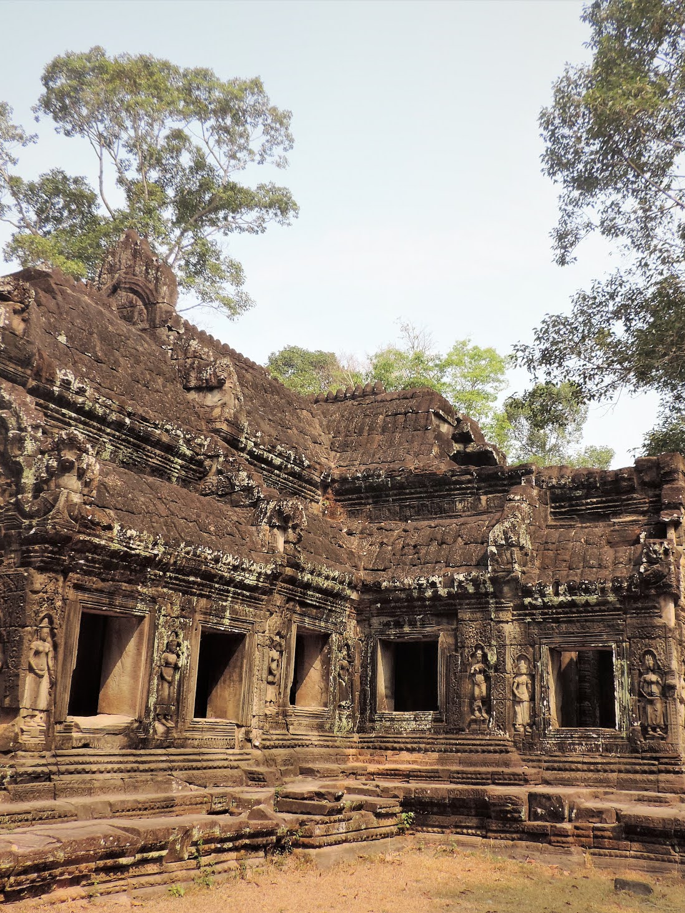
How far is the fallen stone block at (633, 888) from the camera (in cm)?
850.0
